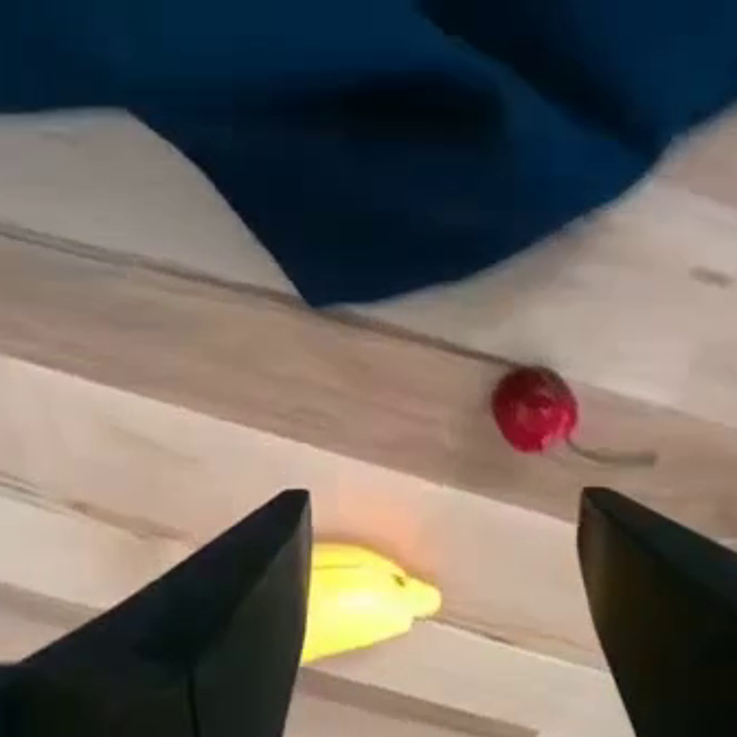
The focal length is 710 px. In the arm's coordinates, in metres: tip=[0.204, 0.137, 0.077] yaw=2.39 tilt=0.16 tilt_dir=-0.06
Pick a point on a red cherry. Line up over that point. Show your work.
Red cherry: at (536, 411)
Going straight down, the gripper lands at: (470, 313)
Gap right in the picture ~ 0.018 m
Gap up in the picture ~ -0.021 m
Picture right, in the arm's axes = (cos(yaw), sin(yaw)) = (cos(2.39), sin(2.39)) = (-0.731, 0.683)
Picture up, in the arm's axes = (-sin(yaw), cos(yaw)) = (-0.683, -0.731)
Move = gap right * picture right + gap up * picture up = 0.018 * (-0.731, 0.683) + (-0.021) * (-0.683, -0.731) = (0.001, 0.028) m
Goal = tip + move = (0.204, 0.137) + (0.001, 0.028) = (0.205, 0.165) m
Distance to move = sqrt(0.001**2 + 0.028**2) = 0.028 m
Lined up to begin with (within 0.02 m)? 0.028 >= 0.02, so no
